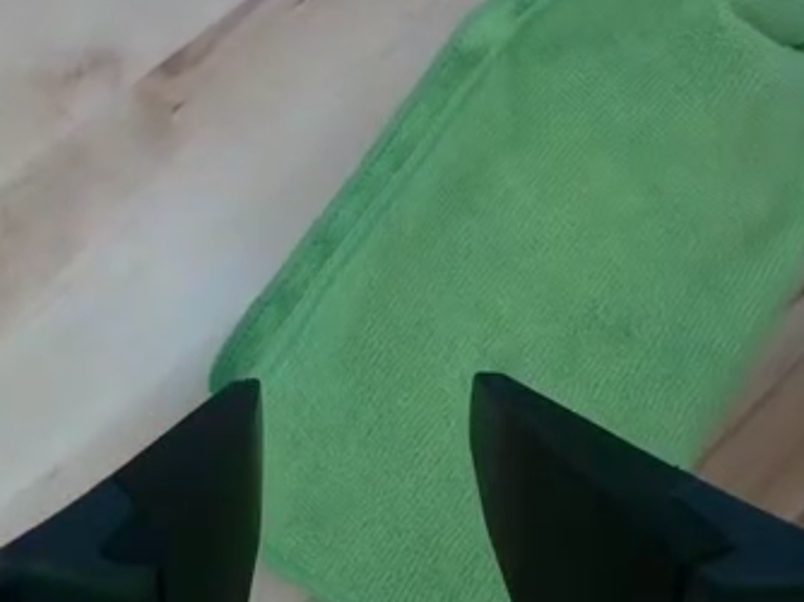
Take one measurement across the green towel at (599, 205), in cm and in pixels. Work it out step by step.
True span ≈ 15.2 cm
Endpoints: (420, 86), (772, 321)
Span in the image = √((772 − 420)² + (321 − 86)²) = 423 px
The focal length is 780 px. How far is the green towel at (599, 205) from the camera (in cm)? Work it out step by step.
Distance from the camera = focal length × true span ÷ span in the image = 780 × 15.2 ÷ 423 = 28.0 cm
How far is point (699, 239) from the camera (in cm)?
28.1
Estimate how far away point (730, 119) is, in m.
0.280
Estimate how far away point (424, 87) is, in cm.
28.5
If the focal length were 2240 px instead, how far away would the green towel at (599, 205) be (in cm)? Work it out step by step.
Distance from the camera = focal length × true span ÷ span in the image = 2240 × 15.2 ÷ 423 = 80.5 cm
